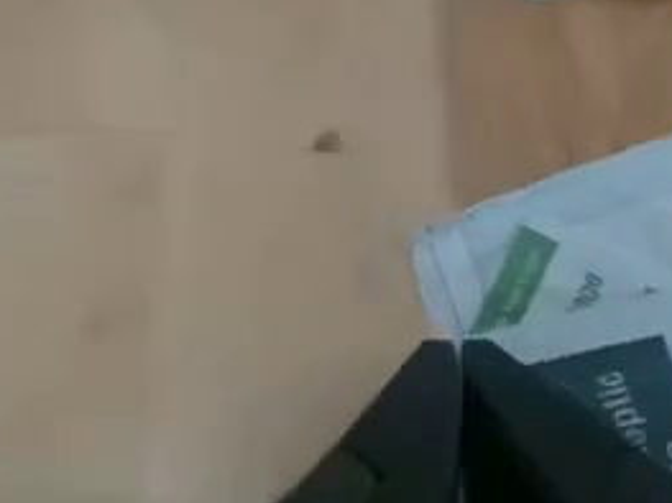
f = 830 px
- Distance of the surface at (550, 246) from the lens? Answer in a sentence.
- In this image, the depth of the surface at (550, 246) is roughly 11.4 cm.
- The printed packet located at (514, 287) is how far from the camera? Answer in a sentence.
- From where the picture was taken, the printed packet located at (514, 287) is about 11.3 cm away.
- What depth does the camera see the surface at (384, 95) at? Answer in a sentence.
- Measured from the camera, the surface at (384, 95) is 12.5 cm away.
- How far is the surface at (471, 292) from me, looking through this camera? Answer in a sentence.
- From the viewpoint of this photo, the surface at (471, 292) is 11.4 cm away.
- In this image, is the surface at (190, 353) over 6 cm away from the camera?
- Yes.
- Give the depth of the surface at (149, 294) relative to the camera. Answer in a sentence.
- Along the camera's viewing axis, the surface at (149, 294) is 11.9 cm out.
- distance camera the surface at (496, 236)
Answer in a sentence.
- In this image, the depth of the surface at (496, 236) is roughly 11.5 cm.
